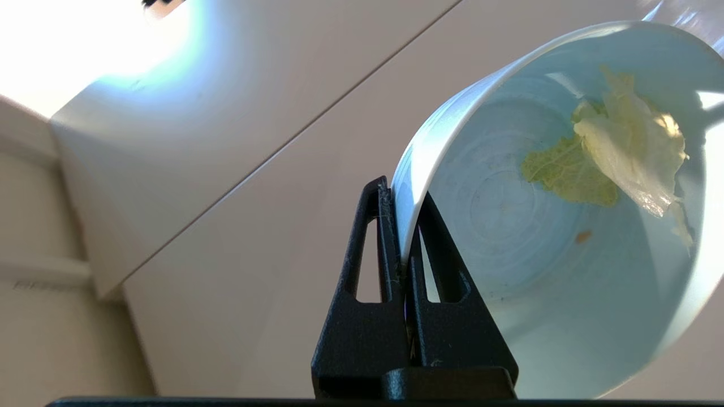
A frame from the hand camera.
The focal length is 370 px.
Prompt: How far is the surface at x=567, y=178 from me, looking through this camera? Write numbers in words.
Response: seventeen centimetres

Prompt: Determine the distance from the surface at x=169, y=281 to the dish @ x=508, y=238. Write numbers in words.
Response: thirty-five centimetres

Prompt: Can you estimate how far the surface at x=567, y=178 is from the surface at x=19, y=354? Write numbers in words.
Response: forty-six centimetres

